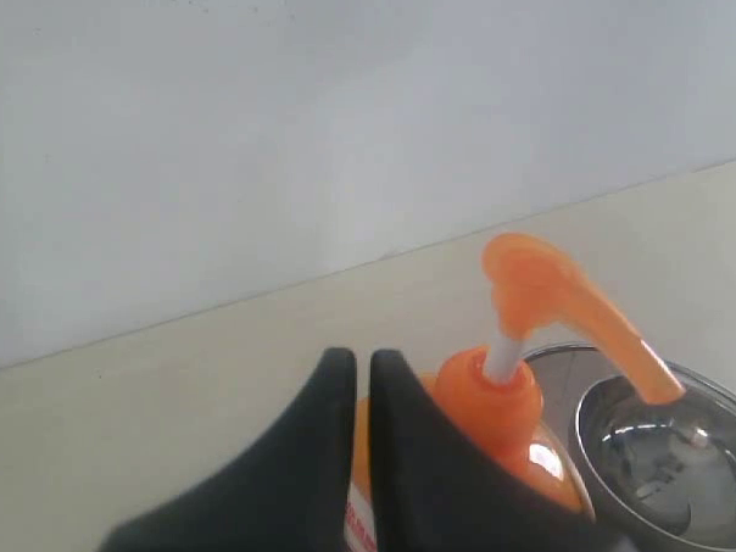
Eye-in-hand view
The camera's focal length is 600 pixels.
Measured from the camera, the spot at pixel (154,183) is 0.460 metres away.
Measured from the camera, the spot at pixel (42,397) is 0.480 metres away.
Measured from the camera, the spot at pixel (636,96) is 0.679 metres away.
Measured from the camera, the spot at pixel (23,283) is 0.462 metres away.
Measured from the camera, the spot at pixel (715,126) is 0.804 metres away.
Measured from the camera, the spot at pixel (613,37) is 0.599 metres away.
